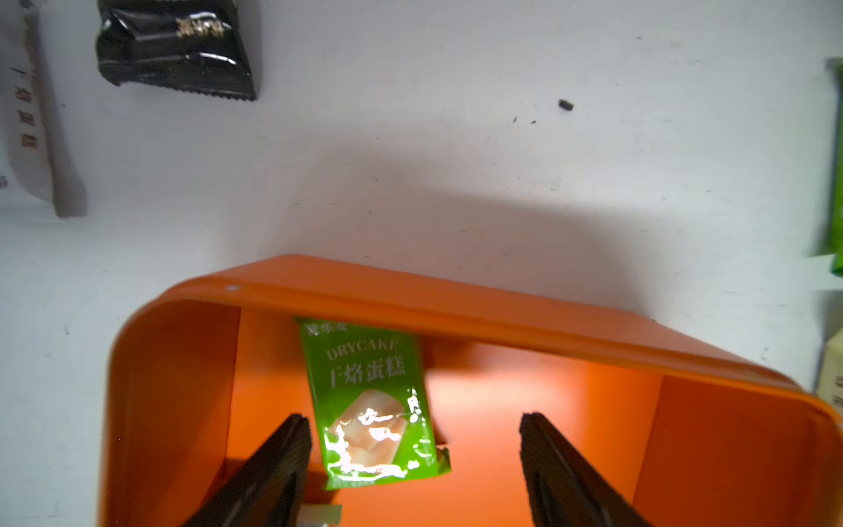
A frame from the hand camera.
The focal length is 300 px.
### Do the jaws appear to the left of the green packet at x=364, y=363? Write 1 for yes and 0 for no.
0

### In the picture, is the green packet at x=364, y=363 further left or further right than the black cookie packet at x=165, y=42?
right

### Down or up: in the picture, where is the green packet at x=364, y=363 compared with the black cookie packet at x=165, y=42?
down

